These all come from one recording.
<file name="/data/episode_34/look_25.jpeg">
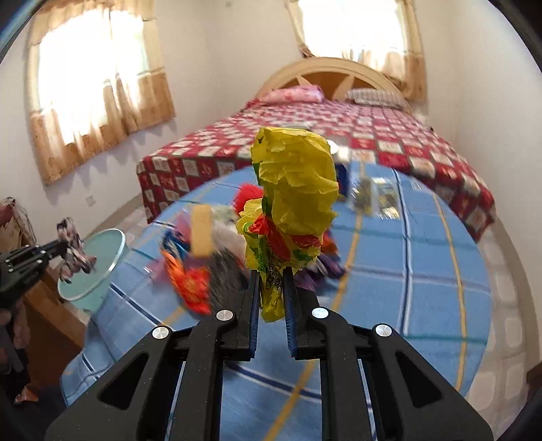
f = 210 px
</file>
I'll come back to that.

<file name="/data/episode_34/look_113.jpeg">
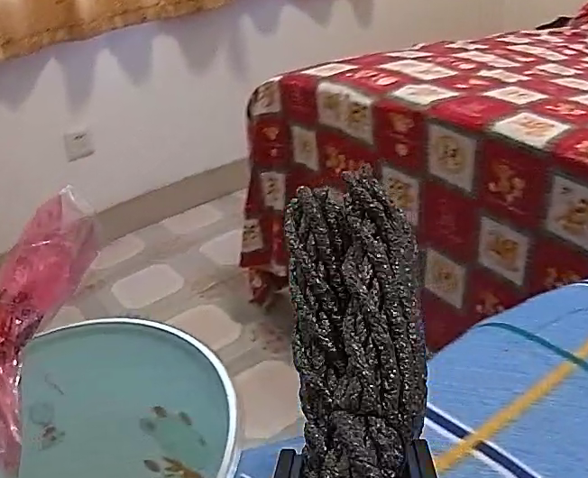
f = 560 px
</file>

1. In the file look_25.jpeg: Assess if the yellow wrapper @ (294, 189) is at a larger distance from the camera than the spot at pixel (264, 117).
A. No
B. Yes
A
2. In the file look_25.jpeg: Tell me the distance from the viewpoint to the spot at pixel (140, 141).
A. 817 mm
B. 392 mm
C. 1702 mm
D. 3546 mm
C
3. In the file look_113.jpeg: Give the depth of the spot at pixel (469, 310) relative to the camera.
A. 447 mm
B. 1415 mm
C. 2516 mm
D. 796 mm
D
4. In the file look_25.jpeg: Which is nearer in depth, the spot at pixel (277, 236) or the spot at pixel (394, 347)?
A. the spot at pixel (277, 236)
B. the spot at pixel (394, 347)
B
